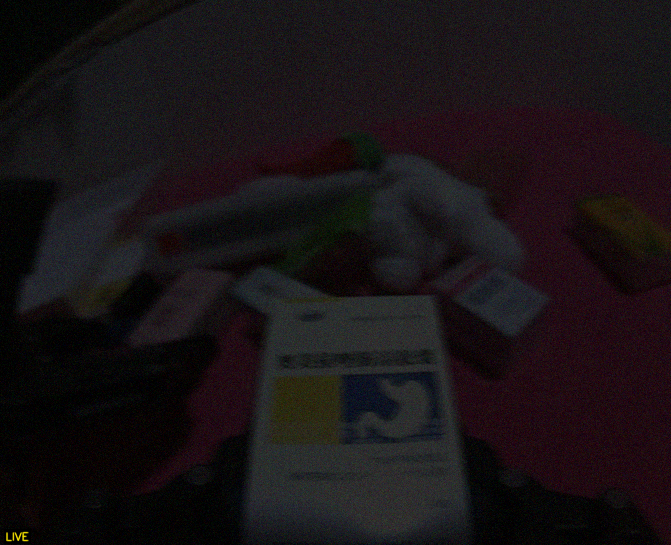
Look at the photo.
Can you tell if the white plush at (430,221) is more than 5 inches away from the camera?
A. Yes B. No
A. Yes
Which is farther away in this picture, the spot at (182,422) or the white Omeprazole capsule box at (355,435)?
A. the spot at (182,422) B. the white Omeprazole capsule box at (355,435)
A. the spot at (182,422)
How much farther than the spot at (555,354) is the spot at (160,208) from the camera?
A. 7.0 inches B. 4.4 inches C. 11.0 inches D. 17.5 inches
C. 11.0 inches
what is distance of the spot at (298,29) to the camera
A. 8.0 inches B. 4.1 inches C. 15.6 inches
C. 15.6 inches
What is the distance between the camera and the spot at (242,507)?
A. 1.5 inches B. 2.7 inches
B. 2.7 inches
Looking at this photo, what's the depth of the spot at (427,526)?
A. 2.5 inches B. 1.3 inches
A. 2.5 inches
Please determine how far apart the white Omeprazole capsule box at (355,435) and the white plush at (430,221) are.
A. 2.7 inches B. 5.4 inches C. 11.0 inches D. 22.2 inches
B. 5.4 inches
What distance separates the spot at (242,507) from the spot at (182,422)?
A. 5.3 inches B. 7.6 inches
A. 5.3 inches
